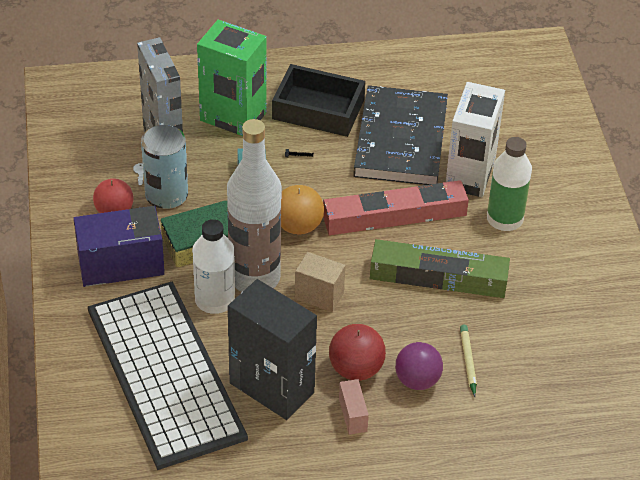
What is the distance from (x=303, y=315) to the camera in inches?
87.08

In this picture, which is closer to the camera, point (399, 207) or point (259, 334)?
point (259, 334)

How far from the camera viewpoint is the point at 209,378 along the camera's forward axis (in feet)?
7.638

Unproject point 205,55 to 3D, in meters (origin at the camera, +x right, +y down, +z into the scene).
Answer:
(-0.177, -0.285, 2.595)

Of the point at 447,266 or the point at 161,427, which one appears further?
the point at 447,266

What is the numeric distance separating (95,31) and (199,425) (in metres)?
1.717

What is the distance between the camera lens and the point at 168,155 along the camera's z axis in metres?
2.483

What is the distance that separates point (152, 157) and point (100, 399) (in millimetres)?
386

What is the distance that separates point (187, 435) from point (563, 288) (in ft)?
2.005

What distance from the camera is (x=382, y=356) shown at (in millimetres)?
2322

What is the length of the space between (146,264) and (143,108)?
0.305 meters

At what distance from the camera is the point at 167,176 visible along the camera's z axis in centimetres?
251.4

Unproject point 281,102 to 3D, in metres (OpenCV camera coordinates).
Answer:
(-0.061, -0.219, 2.678)

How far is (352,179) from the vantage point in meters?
2.623

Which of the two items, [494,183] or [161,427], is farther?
[494,183]

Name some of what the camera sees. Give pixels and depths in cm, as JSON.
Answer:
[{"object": "keyboard", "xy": [166, 375], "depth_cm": 233.0}, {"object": "marker", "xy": [468, 358], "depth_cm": 237.1}]

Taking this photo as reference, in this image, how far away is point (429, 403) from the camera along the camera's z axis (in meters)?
2.329

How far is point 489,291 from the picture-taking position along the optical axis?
2457mm
